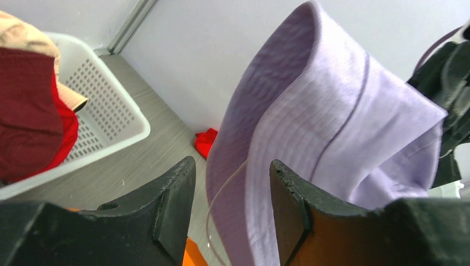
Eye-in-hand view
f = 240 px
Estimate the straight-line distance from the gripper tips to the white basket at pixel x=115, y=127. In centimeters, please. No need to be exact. 44
